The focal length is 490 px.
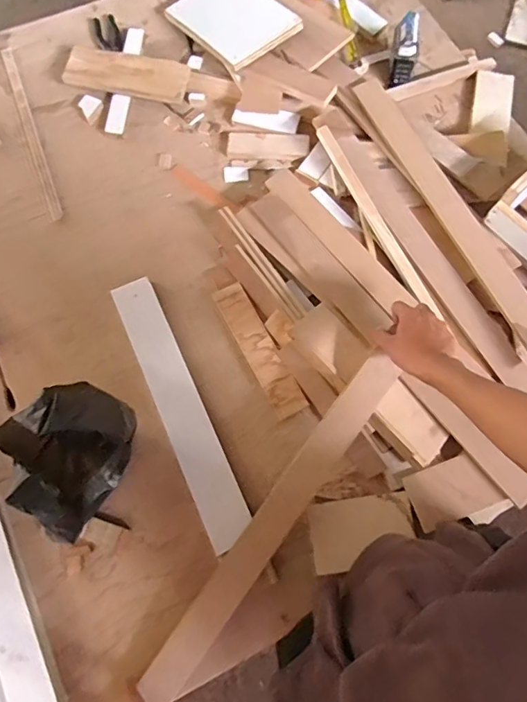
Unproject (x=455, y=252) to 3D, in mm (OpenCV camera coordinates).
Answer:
(308, -158, 775)

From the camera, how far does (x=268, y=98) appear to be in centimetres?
88.3

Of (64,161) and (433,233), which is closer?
(433,233)

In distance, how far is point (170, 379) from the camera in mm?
760

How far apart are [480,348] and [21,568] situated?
73.1 cm

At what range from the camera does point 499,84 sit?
0.893 metres

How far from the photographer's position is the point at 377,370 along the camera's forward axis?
26.98 inches

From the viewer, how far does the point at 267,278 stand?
2.528 ft

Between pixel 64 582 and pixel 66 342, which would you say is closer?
pixel 64 582

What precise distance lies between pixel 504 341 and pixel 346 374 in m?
0.268

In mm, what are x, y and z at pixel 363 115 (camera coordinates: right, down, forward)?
(176, -417, 860)

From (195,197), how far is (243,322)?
0.258 m

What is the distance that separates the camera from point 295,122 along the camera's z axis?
89.1 centimetres

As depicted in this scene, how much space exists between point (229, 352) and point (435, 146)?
490 millimetres

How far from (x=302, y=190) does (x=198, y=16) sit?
0.410 m

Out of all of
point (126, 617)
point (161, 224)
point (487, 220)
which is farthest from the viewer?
point (161, 224)

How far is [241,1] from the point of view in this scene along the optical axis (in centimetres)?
90.9

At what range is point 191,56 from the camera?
948 mm

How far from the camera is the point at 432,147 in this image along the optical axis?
81.8 centimetres

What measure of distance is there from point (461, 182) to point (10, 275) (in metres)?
0.771

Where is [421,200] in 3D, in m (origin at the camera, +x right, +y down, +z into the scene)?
(0.262, -0.250, 0.806)

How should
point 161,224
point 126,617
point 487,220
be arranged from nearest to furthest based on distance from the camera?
point 126,617, point 487,220, point 161,224

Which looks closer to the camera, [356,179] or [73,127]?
[356,179]
